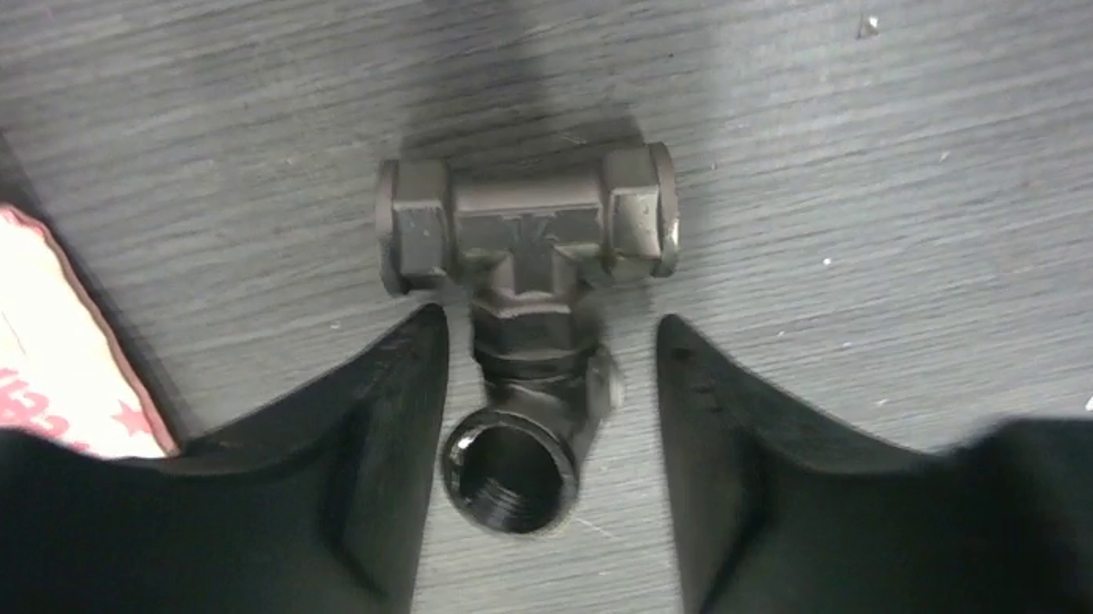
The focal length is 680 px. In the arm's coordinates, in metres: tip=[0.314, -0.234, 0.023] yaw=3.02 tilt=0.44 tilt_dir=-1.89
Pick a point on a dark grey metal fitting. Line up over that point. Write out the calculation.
Dark grey metal fitting: pixel (523, 251)
Going straight down, the gripper lands at: (549, 320)
Offset right in the picture ≈ -0.006 m
Offset up in the picture ≈ 0.026 m
Picture right, in the arm's axes = (cos(yaw), sin(yaw)) = (cos(3.02), sin(3.02)) = (-0.993, 0.121)
Picture up, in the arm's axes = (-sin(yaw), cos(yaw)) = (-0.121, -0.993)
Move = offset right * picture right + offset up * picture up = -0.006 * (-0.993, 0.121) + 0.026 * (-0.121, -0.993) = (0.003, -0.027) m
Goal = tip + move = (0.314, -0.234) + (0.003, -0.027) = (0.317, -0.261) m
Distance to move = sqrt(0.003^2 + (-0.027)^2) = 0.027 m
Lined up to begin with (within 0.02 m)? 0.027 >= 0.02, so no
